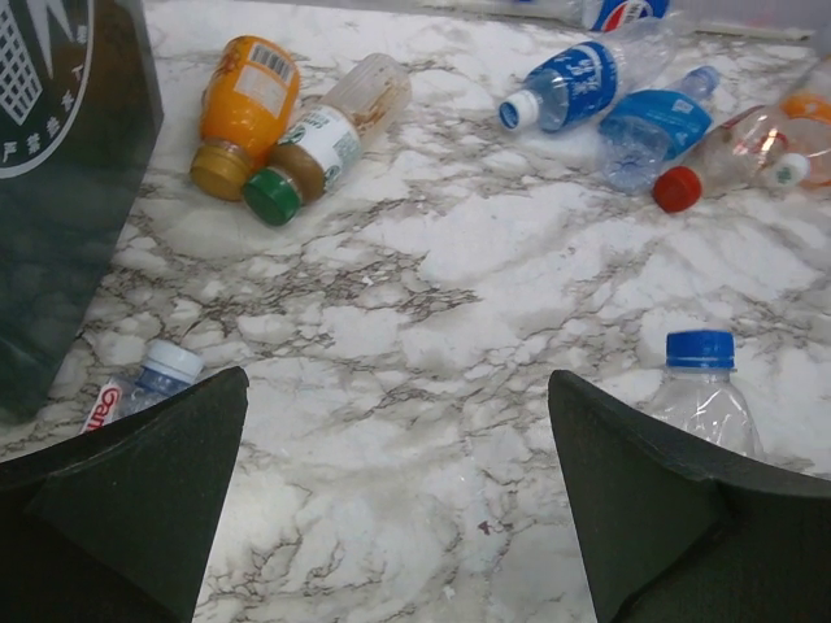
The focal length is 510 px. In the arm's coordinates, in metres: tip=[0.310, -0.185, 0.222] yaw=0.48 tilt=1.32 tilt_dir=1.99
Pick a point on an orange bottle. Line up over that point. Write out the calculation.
Orange bottle: pixel (249, 96)
Spot straight below the gripper: (339, 477)
Error right in the picture ≈ -0.085 m
Error up in the picture ≈ 0.254 m
Picture right, in the arm's axes = (cos(yaw), sin(yaw)) = (cos(0.48), sin(0.48)) = (0.887, 0.462)
Picture up, in the arm's axes = (-sin(yaw), cos(yaw)) = (-0.462, 0.887)
Move = error right * picture right + error up * picture up = -0.085 * (0.887, 0.462) + 0.254 * (-0.462, 0.887) = (-0.193, 0.186) m
Target = tip + move = (0.310, -0.185) + (-0.193, 0.186) = (0.117, 0.001) m
Distance to move = sqrt((-0.193)^2 + 0.186^2) = 0.268 m
Lined up before the move (within 0.02 m)? 0.268 >= 0.02, so no
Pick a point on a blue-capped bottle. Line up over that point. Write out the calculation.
Blue-capped bottle: pixel (653, 126)
Spot straight below the gripper: (339, 477)
Error right in the picture ≈ 0.263 m
Error up in the picture ≈ 0.308 m
Picture right, in the arm's axes = (cos(yaw), sin(yaw)) = (cos(0.48), sin(0.48)) = (0.887, 0.462)
Picture up, in the arm's axes = (-sin(yaw), cos(yaw)) = (-0.462, 0.887)
Move = error right * picture right + error up * picture up = 0.263 * (0.887, 0.462) + 0.308 * (-0.462, 0.887) = (0.091, 0.395) m
Target = tip + move = (0.310, -0.185) + (0.091, 0.395) = (0.401, 0.210) m
Distance to move = sqrt(0.091^2 + 0.395^2) = 0.405 m
Lined up before the move (within 0.02 m)? 0.405 >= 0.02, so no
